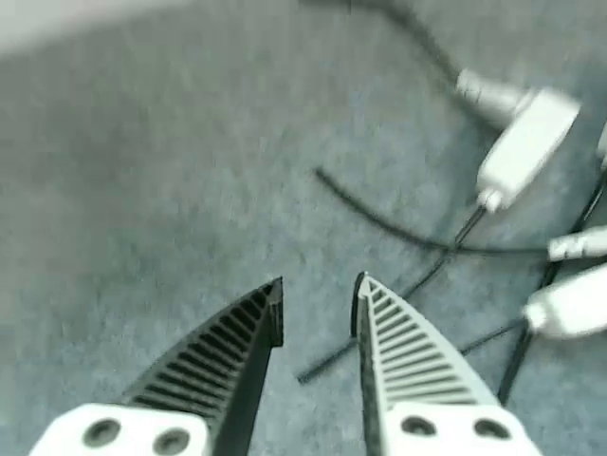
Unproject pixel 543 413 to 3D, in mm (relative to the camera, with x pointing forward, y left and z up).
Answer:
(192, -108, -83)

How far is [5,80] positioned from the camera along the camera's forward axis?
324 millimetres

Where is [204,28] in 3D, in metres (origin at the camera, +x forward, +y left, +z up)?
(0.288, 0.066, 0.134)

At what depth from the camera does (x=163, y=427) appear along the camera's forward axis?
0.072m

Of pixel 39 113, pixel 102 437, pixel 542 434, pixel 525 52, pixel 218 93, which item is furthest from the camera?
pixel 39 113

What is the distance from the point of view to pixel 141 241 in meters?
0.264

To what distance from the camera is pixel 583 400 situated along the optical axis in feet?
0.622

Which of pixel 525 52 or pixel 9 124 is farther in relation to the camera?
pixel 9 124

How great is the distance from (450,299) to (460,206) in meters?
0.048

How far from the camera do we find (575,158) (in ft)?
0.708

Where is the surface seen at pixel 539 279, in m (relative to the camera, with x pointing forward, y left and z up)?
(0.207, -0.113, -0.025)

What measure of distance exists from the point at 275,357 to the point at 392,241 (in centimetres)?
8.7

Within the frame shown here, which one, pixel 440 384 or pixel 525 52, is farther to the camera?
pixel 525 52

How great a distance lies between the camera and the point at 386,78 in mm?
249

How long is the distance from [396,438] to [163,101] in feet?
0.871

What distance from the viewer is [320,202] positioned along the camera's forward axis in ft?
0.793

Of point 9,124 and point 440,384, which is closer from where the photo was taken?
point 440,384

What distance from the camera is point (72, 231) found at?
0.278 m

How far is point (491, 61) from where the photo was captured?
23.7cm

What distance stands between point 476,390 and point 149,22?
31.2cm

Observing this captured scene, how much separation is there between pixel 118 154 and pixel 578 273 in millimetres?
273

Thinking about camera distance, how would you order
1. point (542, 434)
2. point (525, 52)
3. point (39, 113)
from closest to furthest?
point (542, 434) → point (525, 52) → point (39, 113)

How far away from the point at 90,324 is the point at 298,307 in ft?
0.424
